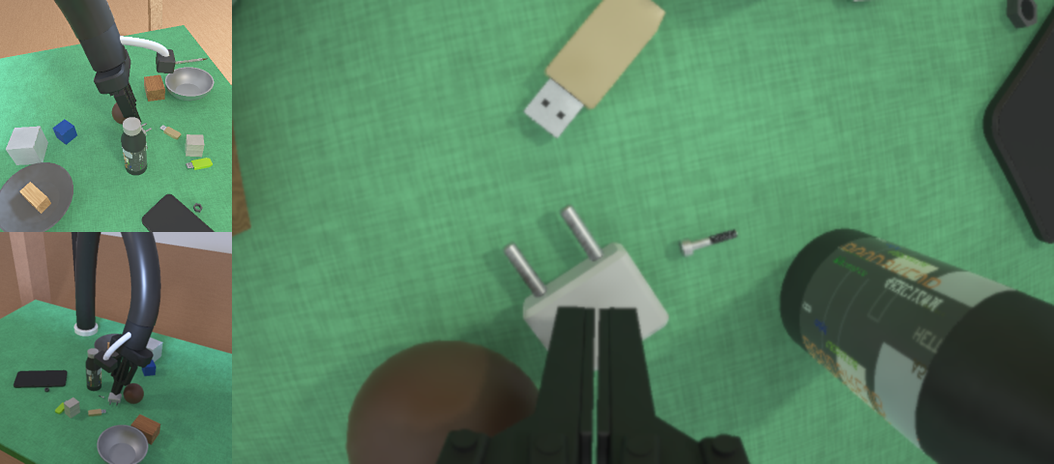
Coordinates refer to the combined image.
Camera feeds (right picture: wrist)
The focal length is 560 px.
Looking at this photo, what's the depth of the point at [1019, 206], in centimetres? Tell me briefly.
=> The point at [1019, 206] lies at roughly 19.8 cm from the camera.
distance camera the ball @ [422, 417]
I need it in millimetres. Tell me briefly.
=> The depth of the ball @ [422, 417] is 114 mm.
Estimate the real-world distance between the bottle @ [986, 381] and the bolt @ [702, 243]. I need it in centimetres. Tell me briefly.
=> The estimated distance from the bolt @ [702, 243] to the bottle @ [986, 381] is 9.2 cm.
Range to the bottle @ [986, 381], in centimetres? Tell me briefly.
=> From where the picture was taken, the bottle @ [986, 381] is about 9.4 cm away.
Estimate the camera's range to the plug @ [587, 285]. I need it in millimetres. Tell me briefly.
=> From where the picture was taken, the plug @ [587, 285] is about 152 mm away.
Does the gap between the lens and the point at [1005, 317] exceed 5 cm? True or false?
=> true
